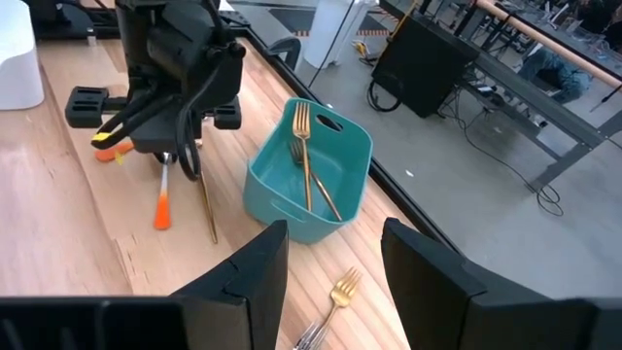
Relative to the TCP, is the gold fork near <301, 127> off to the right?
No
Check whether the end effector's approach axis comes within 3.7 cm of the teal bin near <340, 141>.
No
How far in front of the tool tip does the thin gold utensil near <294, 146> sit along the tool axis, ignoring sideways offset?
38.4 cm.
